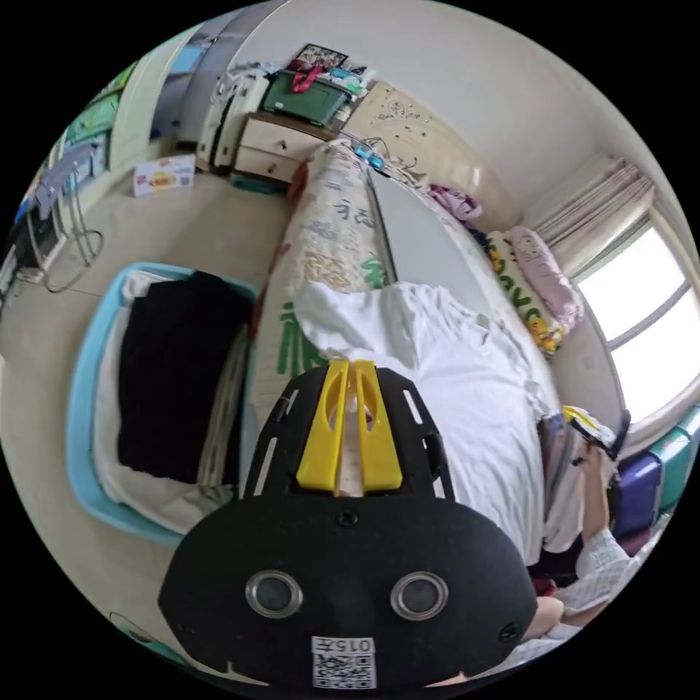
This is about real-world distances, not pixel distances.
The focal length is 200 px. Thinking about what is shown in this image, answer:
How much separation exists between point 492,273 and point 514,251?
1.515ft

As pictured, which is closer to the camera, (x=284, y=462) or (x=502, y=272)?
(x=284, y=462)

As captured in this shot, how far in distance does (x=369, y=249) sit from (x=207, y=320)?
33.8 cm

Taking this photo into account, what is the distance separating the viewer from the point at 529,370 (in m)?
0.554

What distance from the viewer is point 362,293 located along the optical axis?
0.294 meters

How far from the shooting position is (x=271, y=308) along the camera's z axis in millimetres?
243

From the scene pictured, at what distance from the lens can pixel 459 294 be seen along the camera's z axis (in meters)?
0.468

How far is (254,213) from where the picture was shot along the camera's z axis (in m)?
0.897

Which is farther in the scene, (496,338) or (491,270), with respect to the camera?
(491,270)

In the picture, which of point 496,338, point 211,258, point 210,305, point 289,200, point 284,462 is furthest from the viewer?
point 289,200

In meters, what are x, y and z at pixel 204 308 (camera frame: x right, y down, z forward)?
(-0.278, -0.089, 0.317)

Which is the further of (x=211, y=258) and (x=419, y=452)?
(x=211, y=258)

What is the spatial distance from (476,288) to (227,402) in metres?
0.774

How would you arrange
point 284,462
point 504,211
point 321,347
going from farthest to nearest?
point 504,211 → point 321,347 → point 284,462

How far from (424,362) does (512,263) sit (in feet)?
5.091

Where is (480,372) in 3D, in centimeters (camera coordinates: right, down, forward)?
(24.3, 3.1, 34.6)

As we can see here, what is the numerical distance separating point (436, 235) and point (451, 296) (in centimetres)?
38.0

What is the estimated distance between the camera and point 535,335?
100.1 cm

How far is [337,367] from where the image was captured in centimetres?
11.5

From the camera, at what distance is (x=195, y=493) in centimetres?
24.7

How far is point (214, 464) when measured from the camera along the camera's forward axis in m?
0.278

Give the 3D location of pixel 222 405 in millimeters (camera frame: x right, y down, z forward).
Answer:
(-239, 89, 322)

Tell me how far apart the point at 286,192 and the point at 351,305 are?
1315mm
